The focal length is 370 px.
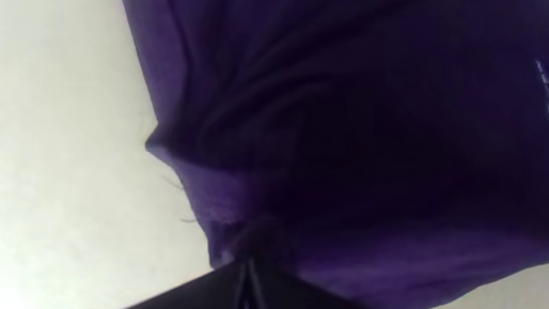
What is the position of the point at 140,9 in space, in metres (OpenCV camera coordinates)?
(-0.078, -0.088, 0.197)

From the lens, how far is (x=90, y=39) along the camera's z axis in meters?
0.19

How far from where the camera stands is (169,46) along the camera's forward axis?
19.4 centimetres

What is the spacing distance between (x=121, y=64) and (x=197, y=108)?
0.179 ft

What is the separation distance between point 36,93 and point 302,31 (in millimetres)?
163

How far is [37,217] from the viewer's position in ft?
0.54

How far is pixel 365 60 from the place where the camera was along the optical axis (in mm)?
239

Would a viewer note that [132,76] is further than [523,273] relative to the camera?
No

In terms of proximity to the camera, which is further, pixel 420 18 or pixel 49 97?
pixel 420 18

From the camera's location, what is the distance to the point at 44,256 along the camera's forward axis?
0.16m

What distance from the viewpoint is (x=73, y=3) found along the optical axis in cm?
19.3

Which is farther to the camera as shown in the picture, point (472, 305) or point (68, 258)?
point (472, 305)

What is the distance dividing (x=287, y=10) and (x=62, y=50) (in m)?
0.14

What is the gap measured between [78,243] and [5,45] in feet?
0.43

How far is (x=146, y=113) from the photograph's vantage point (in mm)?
197

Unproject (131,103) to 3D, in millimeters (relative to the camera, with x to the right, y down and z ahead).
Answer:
(-80, -30, 195)

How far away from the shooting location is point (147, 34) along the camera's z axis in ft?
0.65
